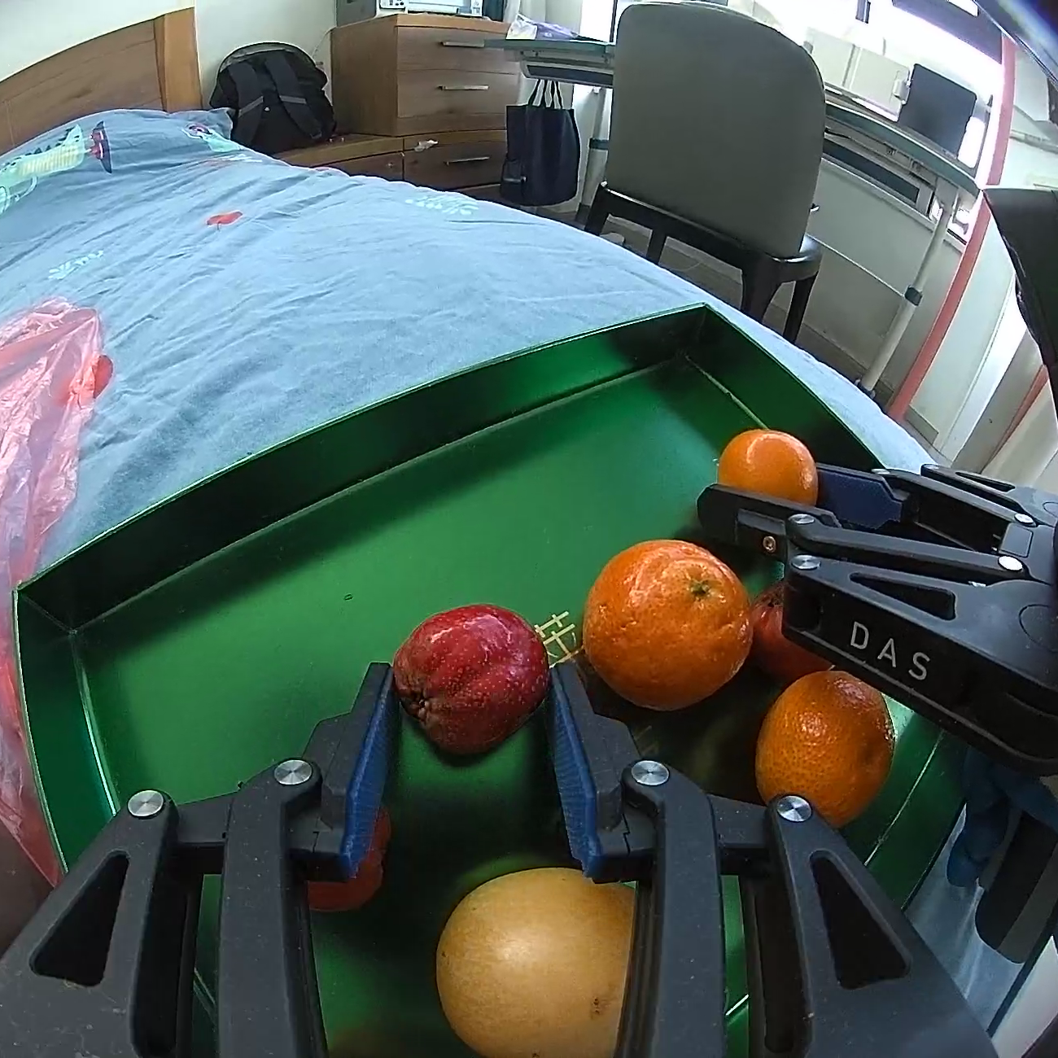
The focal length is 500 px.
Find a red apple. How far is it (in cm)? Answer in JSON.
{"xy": [473, 688], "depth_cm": 10.1}
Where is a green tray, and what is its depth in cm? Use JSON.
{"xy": [303, 505], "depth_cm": 16.2}
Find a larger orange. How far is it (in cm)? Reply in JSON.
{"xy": [667, 623], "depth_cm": 10.6}
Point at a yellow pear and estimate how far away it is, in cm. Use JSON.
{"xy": [535, 960], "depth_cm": 6.5}
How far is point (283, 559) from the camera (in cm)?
15.4
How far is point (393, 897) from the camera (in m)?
0.102
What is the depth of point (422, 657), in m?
0.105
